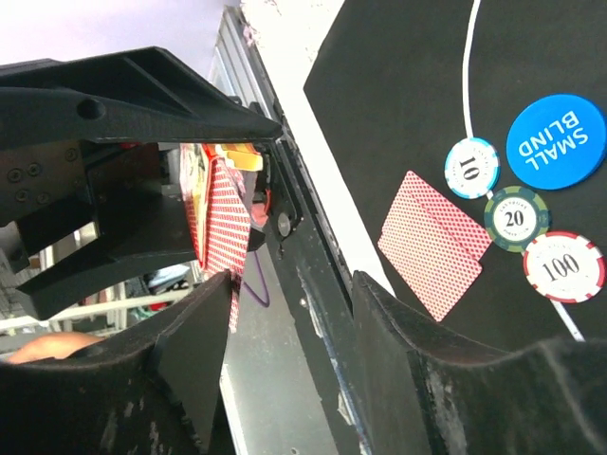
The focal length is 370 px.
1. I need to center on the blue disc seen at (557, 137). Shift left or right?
right
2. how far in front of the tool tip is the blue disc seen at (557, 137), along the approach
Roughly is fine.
~8 cm
